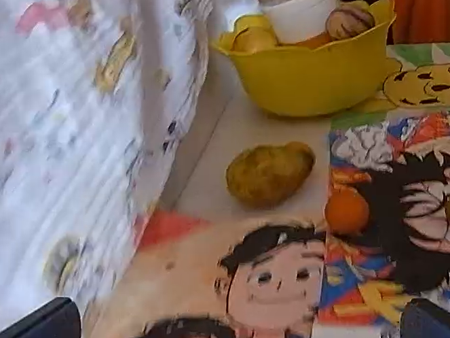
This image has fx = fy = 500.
> If the white jar were knocked straight sideways toward the closer of the photo's left and right edges, which edge would it head for, left or right?
right
> If a marble started at the white jar and rolled straight toward the right edge of the photo, would it cross the photo's centre line?
no
> Is the horizontal gap from the yellow bowl at 304,79 to the left edge bigger than half the image width?
yes
> Sorting detections by x ascending, would the yellow bowl at 304,79 come after or before an object sitting exactly at the image centre?
after
